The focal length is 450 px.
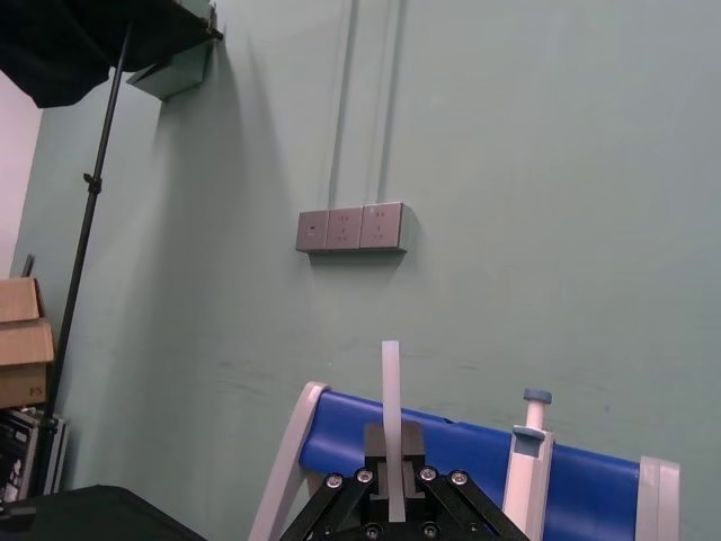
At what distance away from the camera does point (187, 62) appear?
53.22 inches

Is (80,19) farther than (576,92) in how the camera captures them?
Yes

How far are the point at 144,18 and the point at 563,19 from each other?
102.2cm

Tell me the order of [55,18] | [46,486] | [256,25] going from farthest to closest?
[46,486] → [256,25] → [55,18]

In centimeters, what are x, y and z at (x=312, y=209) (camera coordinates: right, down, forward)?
(-11.8, -15.5, 100.5)

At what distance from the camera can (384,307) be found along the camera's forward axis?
0.852 m

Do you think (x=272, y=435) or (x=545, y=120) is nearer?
(x=545, y=120)

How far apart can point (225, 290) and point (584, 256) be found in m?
0.843

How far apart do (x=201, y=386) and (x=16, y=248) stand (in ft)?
5.724

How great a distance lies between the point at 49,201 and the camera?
203.9 cm

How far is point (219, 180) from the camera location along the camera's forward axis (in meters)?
1.238

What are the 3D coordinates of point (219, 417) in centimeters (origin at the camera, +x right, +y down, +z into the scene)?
(-35.7, 34.2, 108.1)

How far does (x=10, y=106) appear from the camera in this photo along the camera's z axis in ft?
7.096

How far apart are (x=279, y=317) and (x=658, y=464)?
2.731 ft

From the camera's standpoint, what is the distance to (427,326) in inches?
31.16

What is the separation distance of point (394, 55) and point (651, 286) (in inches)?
26.49

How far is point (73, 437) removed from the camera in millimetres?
1503

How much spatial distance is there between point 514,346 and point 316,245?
0.450m

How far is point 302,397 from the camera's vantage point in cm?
41.3

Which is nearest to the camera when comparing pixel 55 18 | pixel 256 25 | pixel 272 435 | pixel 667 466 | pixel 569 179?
pixel 667 466

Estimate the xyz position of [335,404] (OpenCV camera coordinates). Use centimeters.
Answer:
(-2.7, 11.4, 40.1)

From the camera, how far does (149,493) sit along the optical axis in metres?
1.200

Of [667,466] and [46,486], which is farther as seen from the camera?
[46,486]
